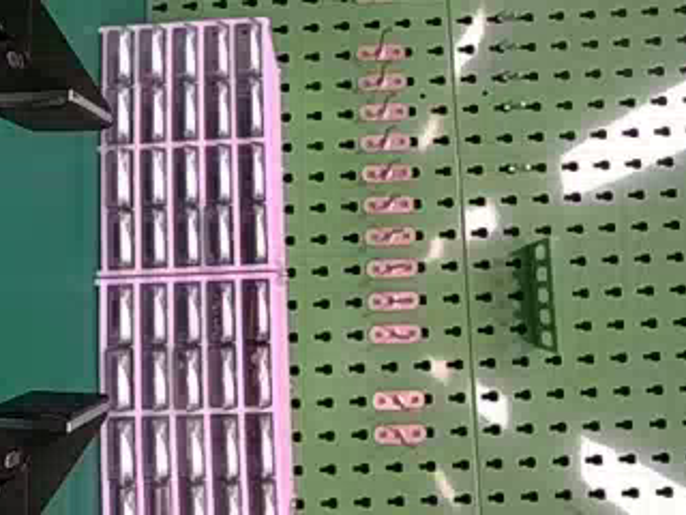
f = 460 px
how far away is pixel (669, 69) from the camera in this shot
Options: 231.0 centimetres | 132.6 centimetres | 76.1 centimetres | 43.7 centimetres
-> 76.1 centimetres
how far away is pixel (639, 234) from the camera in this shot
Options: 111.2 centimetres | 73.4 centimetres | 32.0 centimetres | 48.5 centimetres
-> 73.4 centimetres
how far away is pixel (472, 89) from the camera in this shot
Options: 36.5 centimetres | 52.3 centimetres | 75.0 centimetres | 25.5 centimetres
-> 75.0 centimetres
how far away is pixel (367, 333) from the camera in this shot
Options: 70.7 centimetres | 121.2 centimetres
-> 70.7 centimetres
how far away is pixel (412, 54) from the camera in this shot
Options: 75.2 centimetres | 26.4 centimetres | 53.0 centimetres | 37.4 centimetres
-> 75.2 centimetres
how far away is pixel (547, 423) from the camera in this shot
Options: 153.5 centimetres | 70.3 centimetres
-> 70.3 centimetres
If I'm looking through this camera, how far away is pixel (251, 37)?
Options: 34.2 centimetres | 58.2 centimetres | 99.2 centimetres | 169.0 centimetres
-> 58.2 centimetres
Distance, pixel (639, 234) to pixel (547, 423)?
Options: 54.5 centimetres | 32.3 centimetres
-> 32.3 centimetres
